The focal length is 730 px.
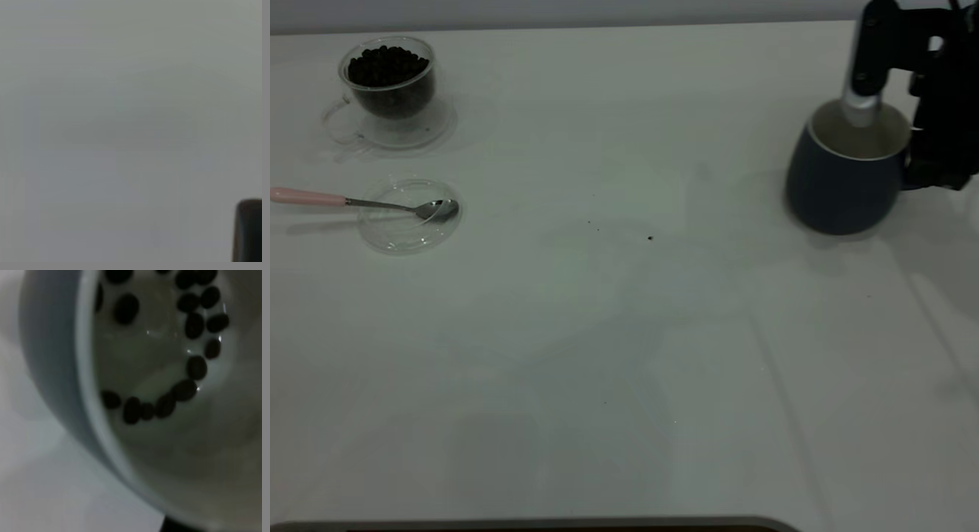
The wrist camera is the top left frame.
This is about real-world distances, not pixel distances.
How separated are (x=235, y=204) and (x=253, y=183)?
1.9 centimetres

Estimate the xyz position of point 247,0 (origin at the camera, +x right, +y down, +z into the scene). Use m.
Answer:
(0.085, -0.096, 0.532)

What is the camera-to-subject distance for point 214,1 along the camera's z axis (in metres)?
0.532

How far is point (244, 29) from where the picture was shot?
52.3cm

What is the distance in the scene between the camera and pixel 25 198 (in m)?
0.479

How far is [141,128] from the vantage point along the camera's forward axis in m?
0.495

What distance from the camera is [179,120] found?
0.497 metres

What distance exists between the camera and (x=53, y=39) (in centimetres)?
52.2

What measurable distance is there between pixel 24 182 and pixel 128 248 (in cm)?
8.1

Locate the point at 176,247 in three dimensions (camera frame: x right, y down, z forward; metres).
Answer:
(0.029, 0.073, 0.466)

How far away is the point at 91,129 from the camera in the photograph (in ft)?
1.626

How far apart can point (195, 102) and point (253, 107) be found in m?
0.039

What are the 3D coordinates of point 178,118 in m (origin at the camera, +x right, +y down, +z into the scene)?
(0.032, -0.009, 0.498)

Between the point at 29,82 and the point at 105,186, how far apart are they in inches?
3.68

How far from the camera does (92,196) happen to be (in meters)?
0.478

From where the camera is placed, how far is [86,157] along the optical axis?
48.8 centimetres
